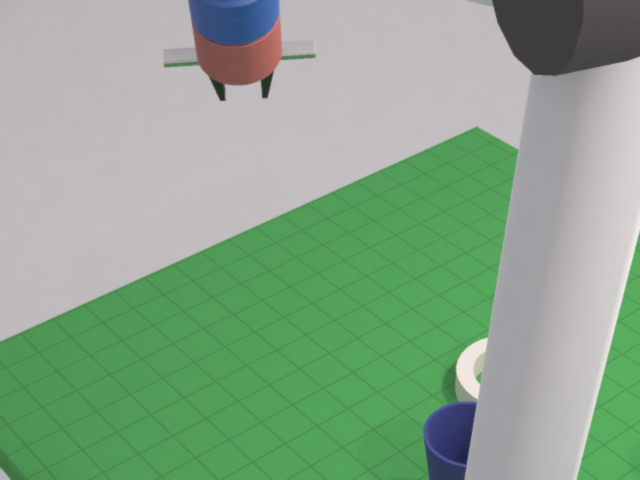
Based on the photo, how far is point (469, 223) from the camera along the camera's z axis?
1.480 m

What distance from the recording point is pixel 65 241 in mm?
2987

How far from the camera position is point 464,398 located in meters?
1.227

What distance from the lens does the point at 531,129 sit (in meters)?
0.554

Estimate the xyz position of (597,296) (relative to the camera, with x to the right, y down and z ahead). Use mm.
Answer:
(123, 25, 592)

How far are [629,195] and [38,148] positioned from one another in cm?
289.1

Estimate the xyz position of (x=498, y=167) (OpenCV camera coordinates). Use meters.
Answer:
(0.211, -0.086, 1.575)

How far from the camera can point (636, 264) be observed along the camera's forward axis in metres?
1.414

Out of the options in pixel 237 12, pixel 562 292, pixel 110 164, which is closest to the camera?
pixel 562 292

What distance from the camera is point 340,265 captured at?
141.9 cm

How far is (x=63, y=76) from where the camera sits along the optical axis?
11.894 feet

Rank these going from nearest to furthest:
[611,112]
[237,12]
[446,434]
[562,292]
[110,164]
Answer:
[611,112] < [562,292] < [237,12] < [446,434] < [110,164]

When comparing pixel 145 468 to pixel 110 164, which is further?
pixel 110 164

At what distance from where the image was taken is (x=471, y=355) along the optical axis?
4.129 ft

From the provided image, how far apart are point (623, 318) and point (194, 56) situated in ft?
1.801

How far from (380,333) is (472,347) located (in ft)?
0.337

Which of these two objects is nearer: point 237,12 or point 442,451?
point 237,12

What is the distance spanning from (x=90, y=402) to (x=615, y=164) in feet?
2.634

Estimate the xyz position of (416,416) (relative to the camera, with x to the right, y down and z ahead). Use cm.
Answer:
(8.9, 16.2, 122.6)

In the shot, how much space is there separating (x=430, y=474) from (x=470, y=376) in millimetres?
167

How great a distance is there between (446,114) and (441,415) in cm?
238.4

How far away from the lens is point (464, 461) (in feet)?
3.720
